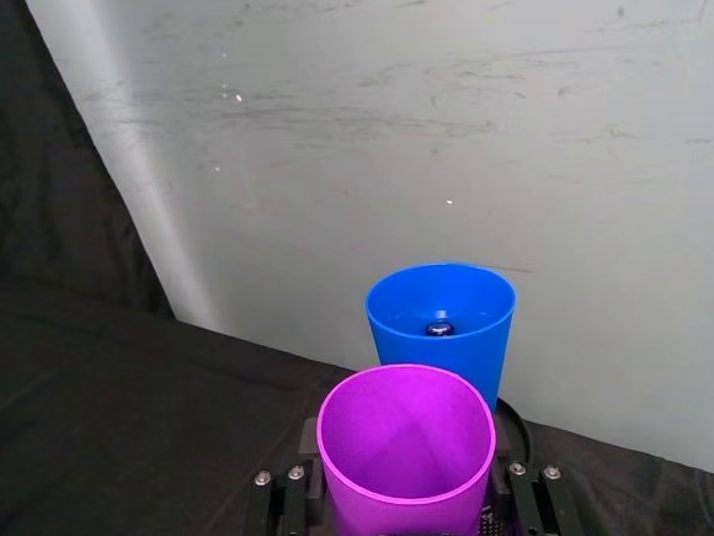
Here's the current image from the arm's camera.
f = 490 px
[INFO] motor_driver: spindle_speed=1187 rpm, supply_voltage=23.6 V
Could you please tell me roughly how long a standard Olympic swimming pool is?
A standard Olympic swimming pool is 50 metres long.
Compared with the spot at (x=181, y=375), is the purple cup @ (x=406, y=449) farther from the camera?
nope
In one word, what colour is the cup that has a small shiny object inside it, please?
Blue
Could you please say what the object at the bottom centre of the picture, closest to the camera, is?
A purple cup
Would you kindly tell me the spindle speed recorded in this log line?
The recorded spindle speed is 1187 rpm.
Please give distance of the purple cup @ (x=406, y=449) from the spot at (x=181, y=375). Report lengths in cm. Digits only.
36.5
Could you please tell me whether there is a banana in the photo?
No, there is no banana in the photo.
